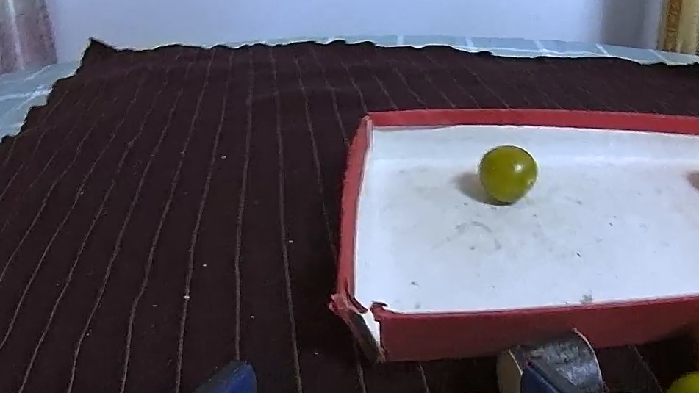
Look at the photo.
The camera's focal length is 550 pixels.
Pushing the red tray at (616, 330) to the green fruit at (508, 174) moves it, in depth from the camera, farther
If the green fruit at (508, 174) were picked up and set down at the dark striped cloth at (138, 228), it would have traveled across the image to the left.
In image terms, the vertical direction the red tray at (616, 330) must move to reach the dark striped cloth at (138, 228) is up.
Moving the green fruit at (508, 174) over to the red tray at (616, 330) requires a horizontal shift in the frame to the right.
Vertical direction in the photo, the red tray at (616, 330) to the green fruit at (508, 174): up.
